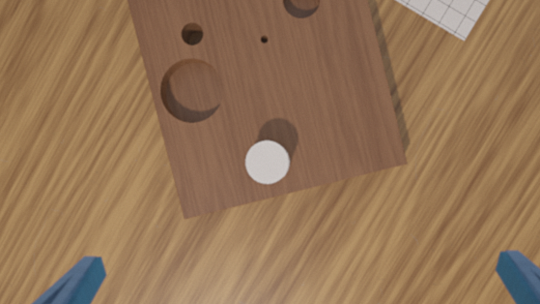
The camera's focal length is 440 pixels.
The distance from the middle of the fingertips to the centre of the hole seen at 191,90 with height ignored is 114 mm.
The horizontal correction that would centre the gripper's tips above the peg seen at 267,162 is 35 mm.
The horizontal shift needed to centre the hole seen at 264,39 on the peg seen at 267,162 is 90 mm.
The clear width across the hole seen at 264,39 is 6 mm.
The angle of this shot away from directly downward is 5 deg.
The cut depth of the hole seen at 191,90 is 14 mm.
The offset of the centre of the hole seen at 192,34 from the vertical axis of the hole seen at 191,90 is 41 mm.
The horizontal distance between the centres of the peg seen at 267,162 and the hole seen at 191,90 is 79 mm.
